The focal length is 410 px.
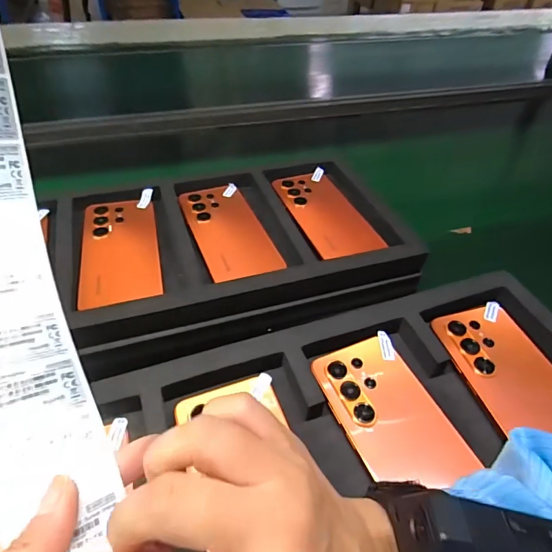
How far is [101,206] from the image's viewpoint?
47.7cm

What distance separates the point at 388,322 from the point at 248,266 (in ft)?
0.485

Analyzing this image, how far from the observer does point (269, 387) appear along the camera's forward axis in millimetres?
332

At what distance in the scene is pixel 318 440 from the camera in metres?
0.316

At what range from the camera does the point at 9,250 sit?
0.241 metres

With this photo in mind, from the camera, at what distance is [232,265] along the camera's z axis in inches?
16.69

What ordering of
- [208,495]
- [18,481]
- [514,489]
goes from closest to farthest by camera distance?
[208,495] → [18,481] → [514,489]

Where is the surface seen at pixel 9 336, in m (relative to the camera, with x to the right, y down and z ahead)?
(-0.140, 0.031, 0.215)

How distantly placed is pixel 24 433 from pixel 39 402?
0.052 feet

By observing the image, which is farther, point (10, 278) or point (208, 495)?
point (10, 278)

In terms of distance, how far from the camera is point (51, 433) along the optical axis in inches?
7.06

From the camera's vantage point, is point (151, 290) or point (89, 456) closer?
point (89, 456)

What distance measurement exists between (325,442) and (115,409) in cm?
15.5

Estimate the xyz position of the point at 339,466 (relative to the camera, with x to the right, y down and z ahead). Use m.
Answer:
(0.046, 0.137, 0.302)

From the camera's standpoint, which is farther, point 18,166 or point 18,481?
point 18,166

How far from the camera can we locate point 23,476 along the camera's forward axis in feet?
0.545

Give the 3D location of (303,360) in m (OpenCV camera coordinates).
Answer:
(0.022, 0.068, 0.337)

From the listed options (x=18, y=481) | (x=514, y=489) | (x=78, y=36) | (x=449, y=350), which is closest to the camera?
(x=18, y=481)

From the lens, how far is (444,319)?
387 mm

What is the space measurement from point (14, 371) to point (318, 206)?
0.378 metres

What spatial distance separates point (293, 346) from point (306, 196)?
23.4 cm

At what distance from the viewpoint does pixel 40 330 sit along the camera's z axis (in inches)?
8.73

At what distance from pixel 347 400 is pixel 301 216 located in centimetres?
23.4
